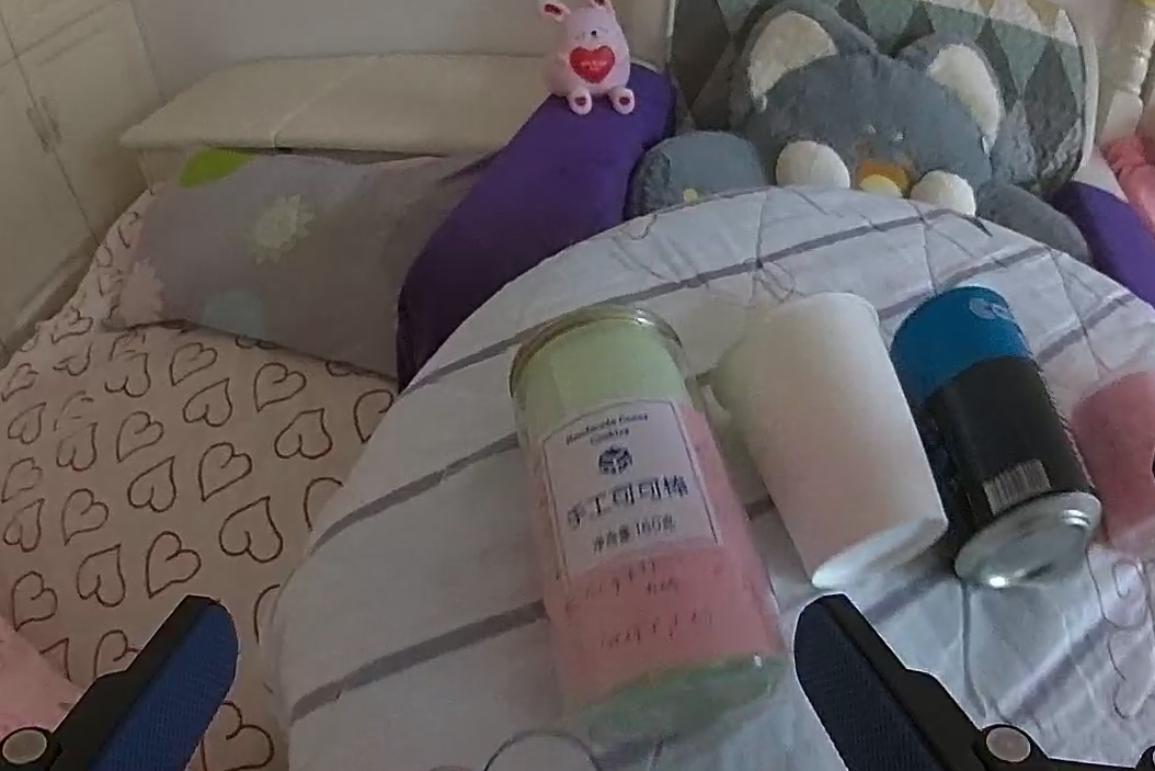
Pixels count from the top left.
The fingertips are 91 millimetres off the work surface.
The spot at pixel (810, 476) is 41 millimetres above the work surface.
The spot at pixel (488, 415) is 0 millimetres above the work surface.
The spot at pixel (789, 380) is 52 millimetres above the work surface.
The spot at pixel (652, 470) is 61 millimetres above the work surface.
